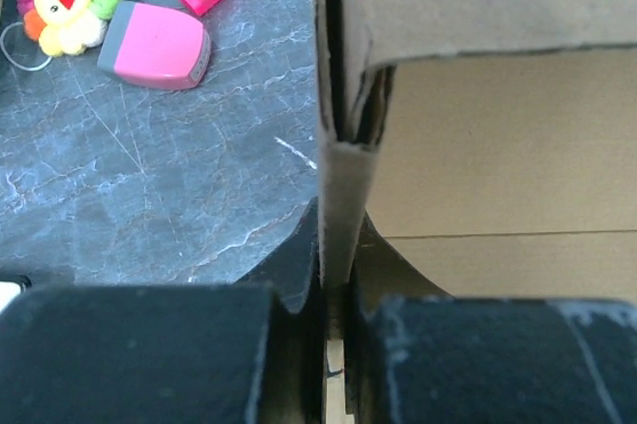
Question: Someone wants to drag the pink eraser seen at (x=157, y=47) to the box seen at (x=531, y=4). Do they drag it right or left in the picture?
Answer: right

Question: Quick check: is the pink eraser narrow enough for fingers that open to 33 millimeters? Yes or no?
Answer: no

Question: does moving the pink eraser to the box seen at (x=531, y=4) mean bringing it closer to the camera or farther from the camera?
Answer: closer

